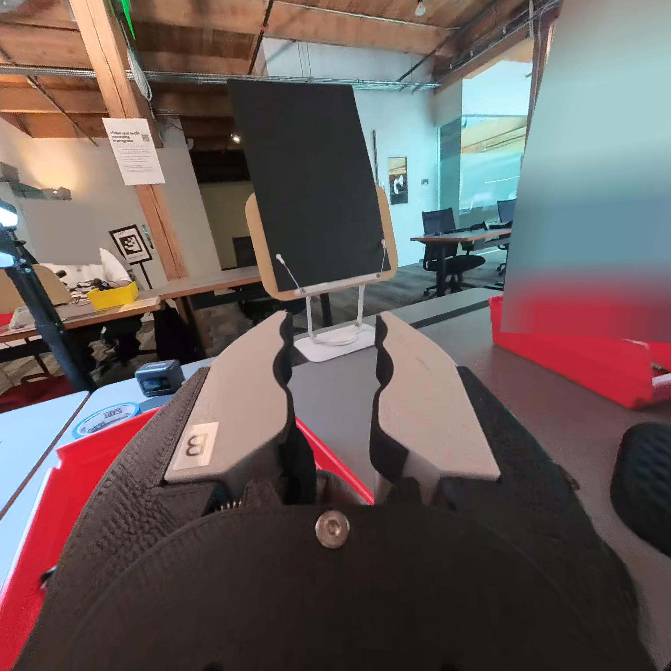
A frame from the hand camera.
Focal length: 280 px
I want to know how far the point at <93, 589> is from the camera. (Unit: cm) Number only.
Answer:
4.6
what is distance of the point at <238, 99> to the camera
(Unit: cm) Number only.
Answer:
57.8
What's nearer the camera in this picture, the point at <101, 40> or the point at <388, 392>?
Answer:
point at <388, 392>
What's the distance to the point at <236, 591> from the camera position (cm)? Number only.
Answer:
4.3
